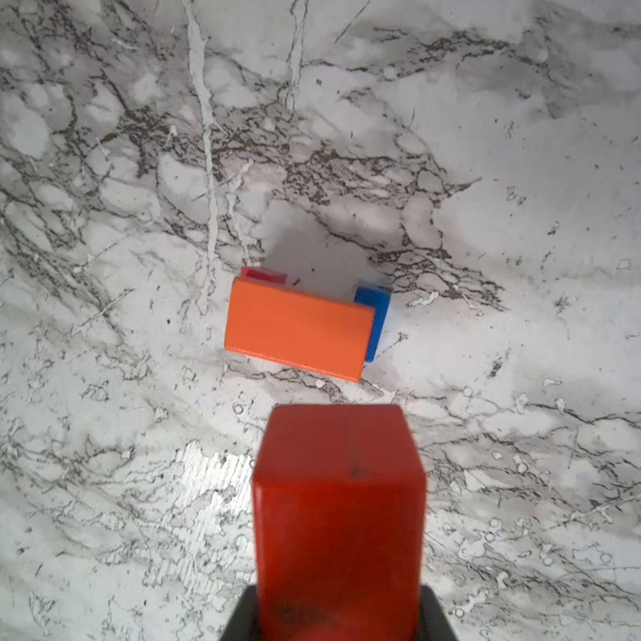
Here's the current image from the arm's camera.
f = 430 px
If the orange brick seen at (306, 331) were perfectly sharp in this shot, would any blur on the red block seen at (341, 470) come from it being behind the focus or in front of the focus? in front of the focus
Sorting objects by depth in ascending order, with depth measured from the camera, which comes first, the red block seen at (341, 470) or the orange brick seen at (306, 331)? the red block
